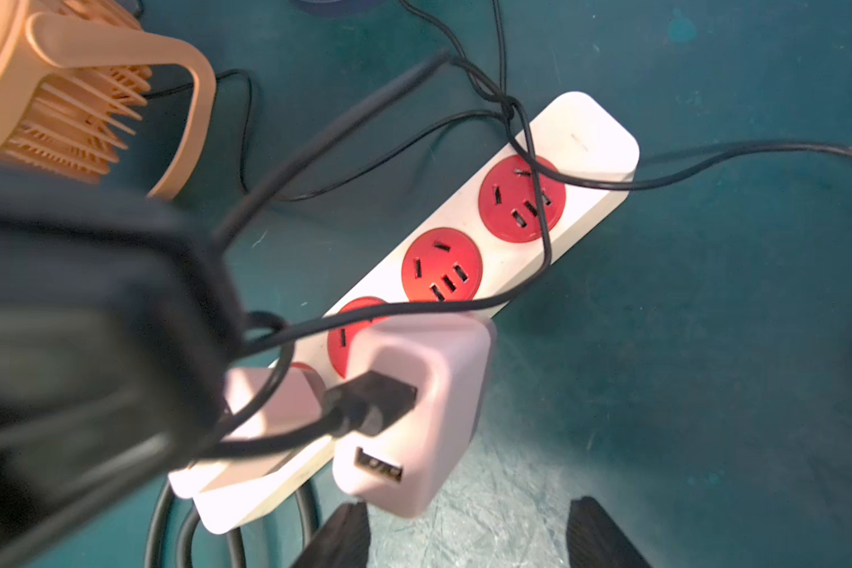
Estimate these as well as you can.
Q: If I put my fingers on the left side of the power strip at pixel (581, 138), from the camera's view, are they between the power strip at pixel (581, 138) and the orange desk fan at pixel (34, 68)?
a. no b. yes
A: b
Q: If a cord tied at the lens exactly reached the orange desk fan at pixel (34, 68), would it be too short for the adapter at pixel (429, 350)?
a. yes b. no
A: b
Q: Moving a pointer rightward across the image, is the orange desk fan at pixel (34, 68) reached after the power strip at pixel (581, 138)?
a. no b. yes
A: a
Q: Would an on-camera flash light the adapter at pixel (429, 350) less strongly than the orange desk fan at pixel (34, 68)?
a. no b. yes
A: a
